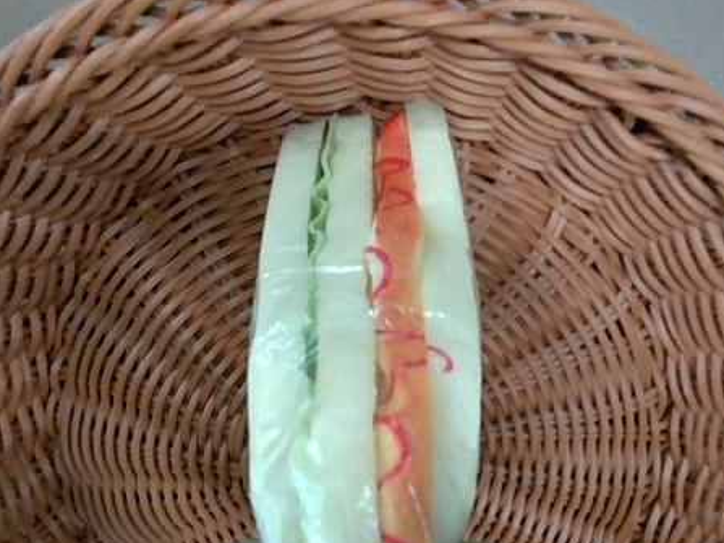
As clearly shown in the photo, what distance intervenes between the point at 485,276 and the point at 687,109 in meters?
0.078

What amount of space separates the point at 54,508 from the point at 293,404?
0.519ft

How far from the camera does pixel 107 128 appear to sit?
0.586 feet

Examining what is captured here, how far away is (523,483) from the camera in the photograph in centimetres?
21.7

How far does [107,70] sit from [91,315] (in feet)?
0.302

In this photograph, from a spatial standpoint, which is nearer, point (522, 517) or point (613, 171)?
point (613, 171)

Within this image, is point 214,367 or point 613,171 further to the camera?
point 214,367

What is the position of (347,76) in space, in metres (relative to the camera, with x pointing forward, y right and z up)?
(0.175, -0.004, 0.052)

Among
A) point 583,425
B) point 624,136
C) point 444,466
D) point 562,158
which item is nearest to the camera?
point 444,466

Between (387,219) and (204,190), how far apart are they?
0.259 feet

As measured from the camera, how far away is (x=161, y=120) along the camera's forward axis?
181 millimetres

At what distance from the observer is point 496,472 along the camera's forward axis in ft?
0.714

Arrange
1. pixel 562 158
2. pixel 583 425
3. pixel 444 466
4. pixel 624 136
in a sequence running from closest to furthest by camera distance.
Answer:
pixel 444 466 < pixel 624 136 < pixel 562 158 < pixel 583 425

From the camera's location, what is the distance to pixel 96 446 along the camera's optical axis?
222 mm

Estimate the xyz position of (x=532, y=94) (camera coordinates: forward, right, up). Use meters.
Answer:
(0.163, 0.044, 0.046)

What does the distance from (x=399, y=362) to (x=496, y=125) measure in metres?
0.089

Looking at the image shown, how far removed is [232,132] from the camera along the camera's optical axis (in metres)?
0.198

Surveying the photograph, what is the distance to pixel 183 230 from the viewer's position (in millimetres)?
209

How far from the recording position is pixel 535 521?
221mm

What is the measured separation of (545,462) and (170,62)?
172 mm

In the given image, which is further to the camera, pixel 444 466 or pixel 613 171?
pixel 613 171

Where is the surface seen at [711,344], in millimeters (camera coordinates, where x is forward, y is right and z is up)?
(185, 109, -23)

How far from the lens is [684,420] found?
20.5cm
